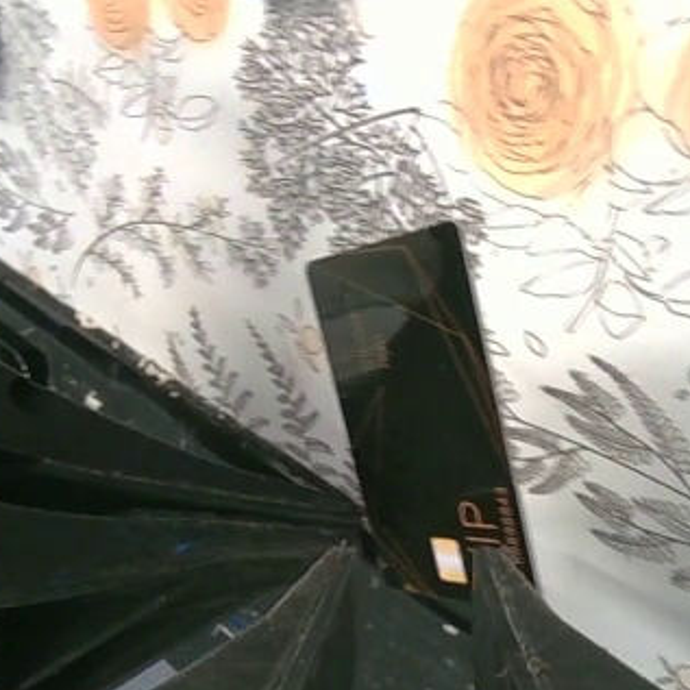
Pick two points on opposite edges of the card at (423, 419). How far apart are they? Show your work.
Physical span ≈ 8.6 cm
Opposite edges: (381, 243), (467, 603)
Span in the image = √((467 - 381)² + (603 - 243)²) = 370 px
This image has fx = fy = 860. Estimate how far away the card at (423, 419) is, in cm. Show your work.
Distance from the camera = focal length × physical span / span in the image = 860 × 8.6 / 370 = 20.0 cm
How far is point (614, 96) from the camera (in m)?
0.14
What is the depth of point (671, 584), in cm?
16.0
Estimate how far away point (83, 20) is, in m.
0.25
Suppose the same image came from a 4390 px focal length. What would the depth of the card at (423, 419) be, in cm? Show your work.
Distance from the camera = focal length × physical span / span in the image = 4390 × 8.6 / 370 = 102.0 cm
